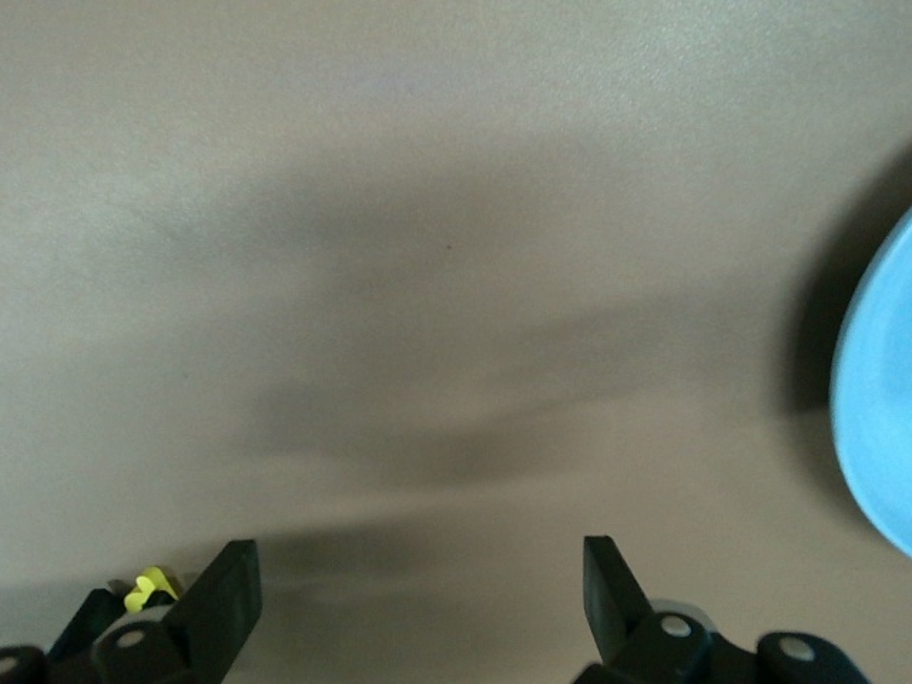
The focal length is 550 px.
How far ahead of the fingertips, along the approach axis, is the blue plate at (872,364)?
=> 0.037 m
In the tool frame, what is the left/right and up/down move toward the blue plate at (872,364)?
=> 0.160 m to the right / 0.048 m up
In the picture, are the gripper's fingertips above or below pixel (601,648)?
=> above
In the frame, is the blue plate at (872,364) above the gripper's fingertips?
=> yes
